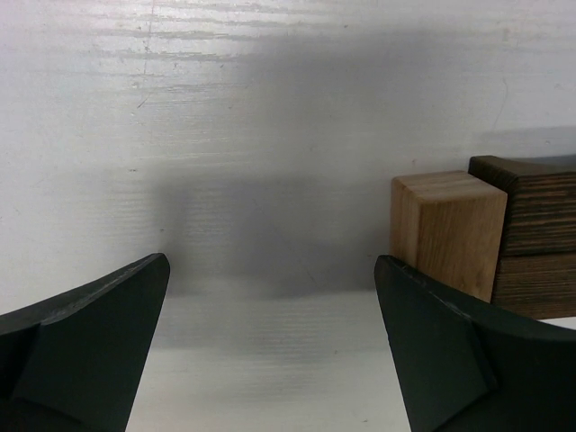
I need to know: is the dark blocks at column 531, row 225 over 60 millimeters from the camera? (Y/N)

Y

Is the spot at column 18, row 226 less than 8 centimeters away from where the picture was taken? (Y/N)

N

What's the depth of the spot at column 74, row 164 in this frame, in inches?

5.2 inches

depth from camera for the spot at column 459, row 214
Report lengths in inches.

4.6 inches

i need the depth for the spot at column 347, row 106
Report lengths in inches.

5.1 inches

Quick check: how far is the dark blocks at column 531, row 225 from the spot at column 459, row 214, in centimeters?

2.8 centimeters

